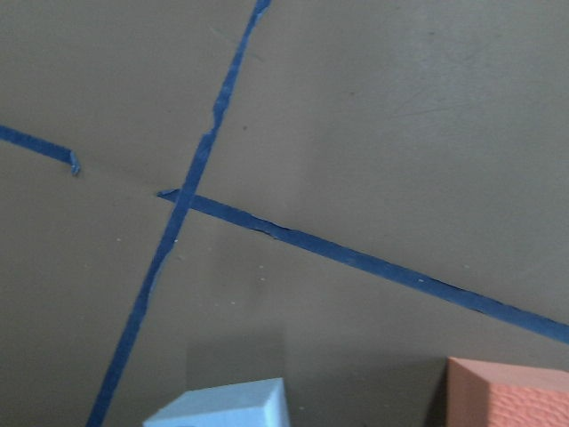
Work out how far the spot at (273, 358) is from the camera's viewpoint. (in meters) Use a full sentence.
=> The distance between the lens and the spot at (273, 358) is 0.25 m.
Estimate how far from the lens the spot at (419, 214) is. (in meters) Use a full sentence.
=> The distance between the lens and the spot at (419, 214) is 0.25 m.
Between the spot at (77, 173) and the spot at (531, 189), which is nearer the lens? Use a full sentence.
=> Out of the spot at (531, 189) and the spot at (77, 173), closest to the camera is the spot at (531, 189).
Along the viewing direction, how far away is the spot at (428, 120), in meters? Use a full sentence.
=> From the viewpoint of this photo, the spot at (428, 120) is 0.26 m away.
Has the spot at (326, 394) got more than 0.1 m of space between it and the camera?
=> Yep.
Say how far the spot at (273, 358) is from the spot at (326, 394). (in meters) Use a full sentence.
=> The distance separating the spot at (273, 358) and the spot at (326, 394) is roughly 0.04 m.
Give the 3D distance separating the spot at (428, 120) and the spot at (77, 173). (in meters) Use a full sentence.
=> The direct distance between the spot at (428, 120) and the spot at (77, 173) works out to 0.24 m.
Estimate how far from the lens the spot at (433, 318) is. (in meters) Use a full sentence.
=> Relative to the camera, the spot at (433, 318) sits at a depth of 0.24 m.
